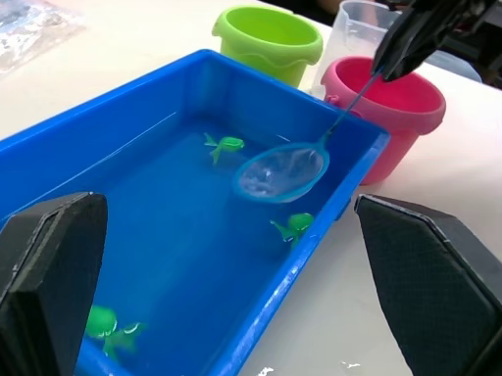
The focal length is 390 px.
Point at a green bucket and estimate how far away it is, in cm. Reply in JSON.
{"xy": [269, 50], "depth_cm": 37.6}
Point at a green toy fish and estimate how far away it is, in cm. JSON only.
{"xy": [227, 143], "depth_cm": 37.8}
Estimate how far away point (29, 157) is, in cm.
24.8
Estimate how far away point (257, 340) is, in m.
0.174
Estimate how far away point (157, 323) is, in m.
0.235
